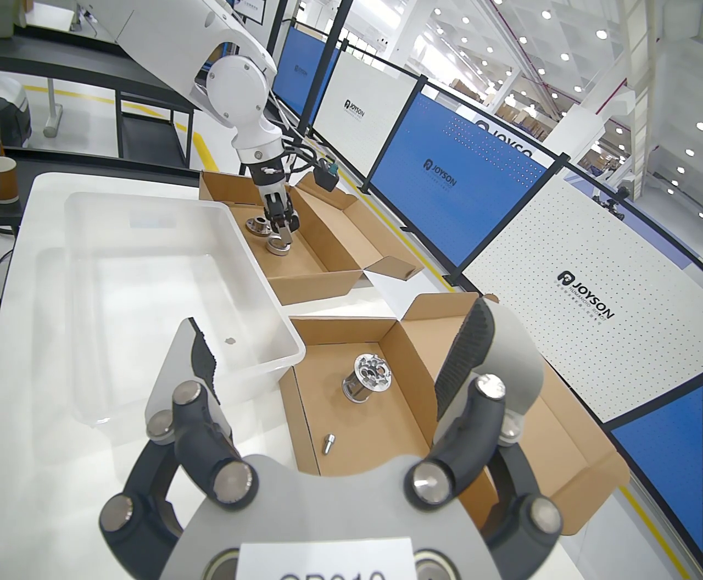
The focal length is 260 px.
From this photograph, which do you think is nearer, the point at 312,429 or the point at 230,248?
the point at 312,429

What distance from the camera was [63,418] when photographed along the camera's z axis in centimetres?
22.5

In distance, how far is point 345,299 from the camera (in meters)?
0.54

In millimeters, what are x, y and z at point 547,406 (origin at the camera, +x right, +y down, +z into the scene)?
(315, 186, 395)

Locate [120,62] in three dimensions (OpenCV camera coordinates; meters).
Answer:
(-0.495, -0.495, 0.527)

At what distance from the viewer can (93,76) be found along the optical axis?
43.4 cm

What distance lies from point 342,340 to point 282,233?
0.24 meters

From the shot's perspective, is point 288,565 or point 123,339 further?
point 123,339

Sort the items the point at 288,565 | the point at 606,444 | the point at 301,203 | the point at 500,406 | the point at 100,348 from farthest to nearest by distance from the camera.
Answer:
the point at 301,203 > the point at 606,444 > the point at 100,348 > the point at 500,406 > the point at 288,565

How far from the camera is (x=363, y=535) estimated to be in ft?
0.16

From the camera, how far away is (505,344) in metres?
0.08

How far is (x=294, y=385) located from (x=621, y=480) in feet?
1.41

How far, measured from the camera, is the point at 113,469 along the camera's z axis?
220 millimetres

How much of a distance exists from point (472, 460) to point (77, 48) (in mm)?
946

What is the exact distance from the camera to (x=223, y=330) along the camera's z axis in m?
0.36

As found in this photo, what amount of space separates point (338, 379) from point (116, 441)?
0.25 meters

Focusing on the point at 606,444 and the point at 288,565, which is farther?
the point at 606,444

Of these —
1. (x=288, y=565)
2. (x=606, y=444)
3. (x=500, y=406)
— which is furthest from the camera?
(x=606, y=444)

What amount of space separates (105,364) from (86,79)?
21.11 inches

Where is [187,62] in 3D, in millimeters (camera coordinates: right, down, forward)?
(-189, -268, 295)

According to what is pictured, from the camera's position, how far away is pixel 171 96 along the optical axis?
516 mm

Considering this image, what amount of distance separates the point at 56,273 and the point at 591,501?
27.54 inches

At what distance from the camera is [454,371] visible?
0.301 feet
